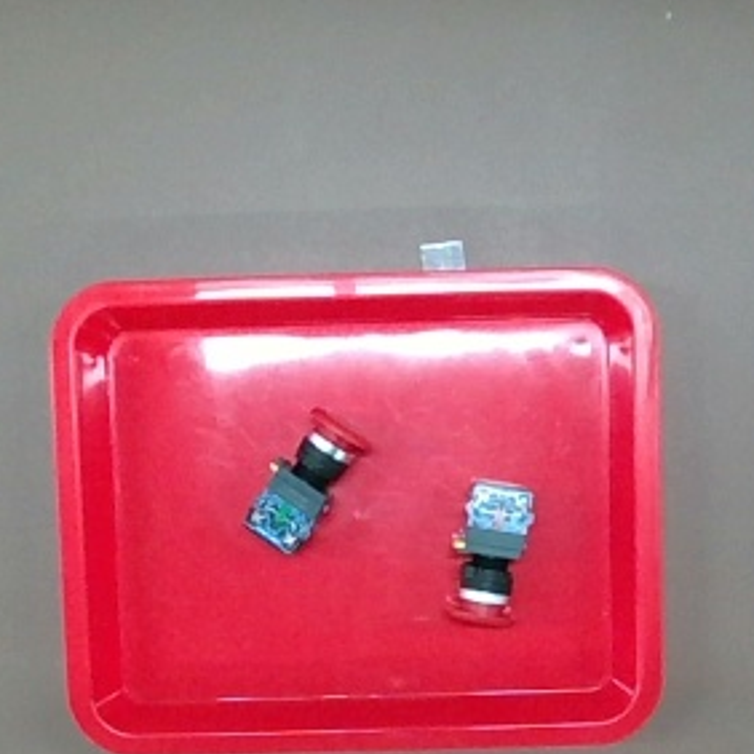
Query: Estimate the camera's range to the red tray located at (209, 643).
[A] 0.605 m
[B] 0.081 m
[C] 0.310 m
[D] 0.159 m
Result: [A]
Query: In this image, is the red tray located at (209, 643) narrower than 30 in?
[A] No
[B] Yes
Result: [B]
